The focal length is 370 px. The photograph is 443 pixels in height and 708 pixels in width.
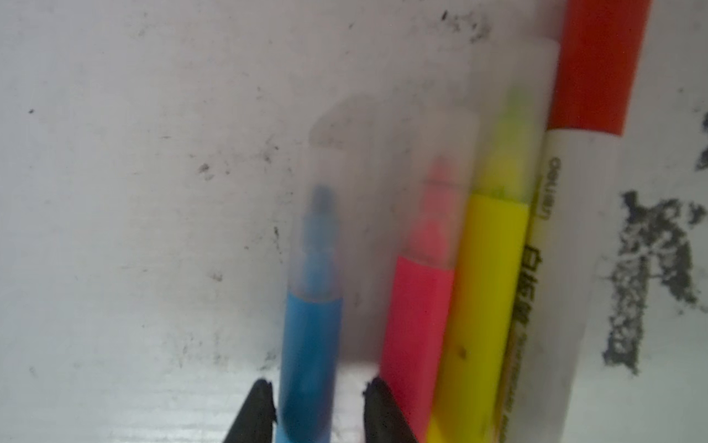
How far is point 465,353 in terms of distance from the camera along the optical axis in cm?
9.8

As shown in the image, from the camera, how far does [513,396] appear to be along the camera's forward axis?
4.01 inches

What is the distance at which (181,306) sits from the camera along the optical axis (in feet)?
0.349

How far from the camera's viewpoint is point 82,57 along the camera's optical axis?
9.3 centimetres

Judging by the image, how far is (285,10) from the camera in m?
0.094

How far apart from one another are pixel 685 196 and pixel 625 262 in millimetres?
22

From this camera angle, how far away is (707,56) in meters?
0.102

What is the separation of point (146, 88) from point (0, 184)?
50 millimetres

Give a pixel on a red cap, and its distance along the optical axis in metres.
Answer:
(607, 42), 0.086 metres

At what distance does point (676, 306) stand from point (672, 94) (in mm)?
54

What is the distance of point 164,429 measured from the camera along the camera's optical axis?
0.112 meters

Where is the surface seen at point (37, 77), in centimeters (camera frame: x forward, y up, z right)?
(9.3, 3.8, -8.9)

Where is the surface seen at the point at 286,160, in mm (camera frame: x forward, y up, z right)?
(101, 16, -19)

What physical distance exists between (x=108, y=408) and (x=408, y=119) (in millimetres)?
118

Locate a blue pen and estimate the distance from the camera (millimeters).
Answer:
(310, 346), 97 millimeters

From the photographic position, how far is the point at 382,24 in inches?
3.79
